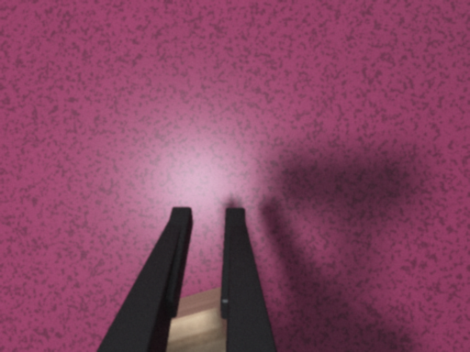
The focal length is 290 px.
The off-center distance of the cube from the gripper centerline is 0.8 cm to the left.
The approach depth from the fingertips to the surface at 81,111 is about 9.1 cm.
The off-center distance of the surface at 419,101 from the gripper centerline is 11.8 cm to the right.
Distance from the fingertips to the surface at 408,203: 12.7 cm.
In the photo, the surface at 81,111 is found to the left of the gripper.
